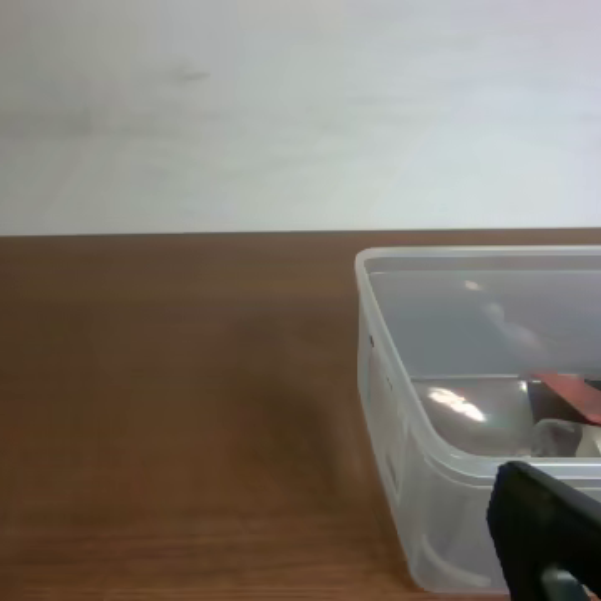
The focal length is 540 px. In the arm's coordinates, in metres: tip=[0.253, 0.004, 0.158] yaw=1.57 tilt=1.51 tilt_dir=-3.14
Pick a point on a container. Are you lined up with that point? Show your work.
Container: pixel (483, 316)
Spot straight below the gripper: below the picture
Error right in the picture ≈ 0.164 m
Error up in the picture ≈ 0.248 m
Picture right, in the arm's axes = (cos(yaw), sin(yaw)) = (cos(1.57), sin(1.57)) = (0.001, 1.000)
Picture up, in the arm's axes = (-sin(yaw), cos(yaw)) = (-1.000, 0.001)
Move = error right × picture right + error up × picture up = 0.164 × (0.001, 1.000) + 0.248 × (-1.000, 0.001) = (-0.248, 0.164) m
Target = tip + move = (0.253, 0.004) + (-0.248, 0.164) = (0.005, 0.168) m
Distance to move = √((-0.248)² + 0.164²) = 0.297 m
Lined up (within 0.02 m)? 0.297 ≥ 0.02, so no
